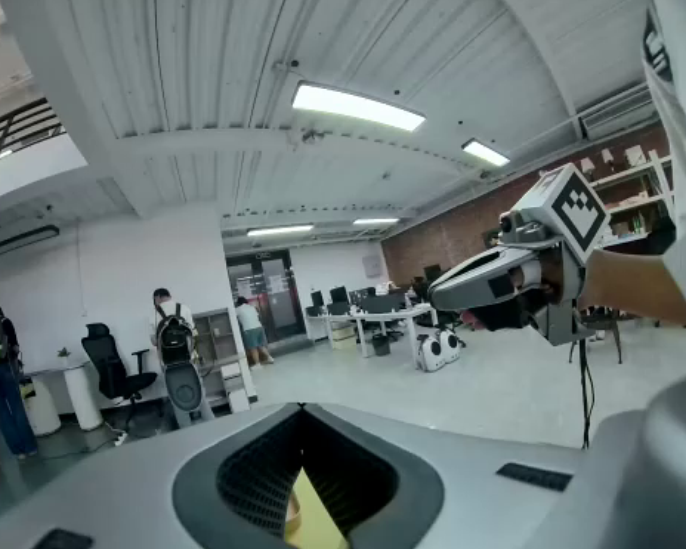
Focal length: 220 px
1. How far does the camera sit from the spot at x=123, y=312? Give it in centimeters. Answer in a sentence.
From where the picture was taken, the spot at x=123, y=312 is about 181.0 centimeters away.
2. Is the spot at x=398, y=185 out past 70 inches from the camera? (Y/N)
Y
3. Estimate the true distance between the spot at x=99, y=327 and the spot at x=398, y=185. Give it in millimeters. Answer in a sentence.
The Euclidean distance from the spot at x=99, y=327 to the spot at x=398, y=185 measures 5015 millimeters.
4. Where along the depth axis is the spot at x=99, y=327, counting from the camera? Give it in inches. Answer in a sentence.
In camera coordinates, the spot at x=99, y=327 has a depth of 58.9 inches.
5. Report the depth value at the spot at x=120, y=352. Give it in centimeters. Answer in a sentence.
The spot at x=120, y=352 is at a depth of 169.3 centimeters.
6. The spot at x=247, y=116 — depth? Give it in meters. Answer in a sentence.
The depth of the spot at x=247, y=116 is 1.644 meters.
